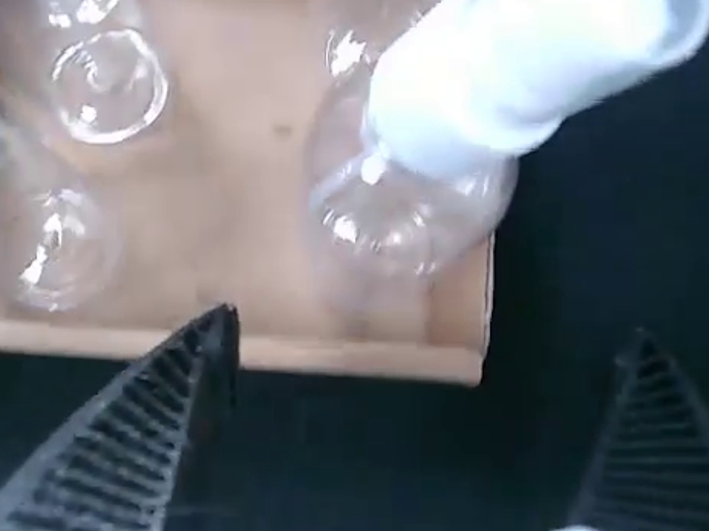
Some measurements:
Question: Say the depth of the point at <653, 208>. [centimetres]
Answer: ~22.7 cm

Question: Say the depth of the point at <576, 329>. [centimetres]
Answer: ~21.9 cm

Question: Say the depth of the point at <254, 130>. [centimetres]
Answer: ~22.4 cm

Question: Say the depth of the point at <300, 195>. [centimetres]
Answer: ~22.2 cm

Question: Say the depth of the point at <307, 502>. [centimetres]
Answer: ~20.3 cm

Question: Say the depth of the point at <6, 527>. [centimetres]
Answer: ~8.2 cm

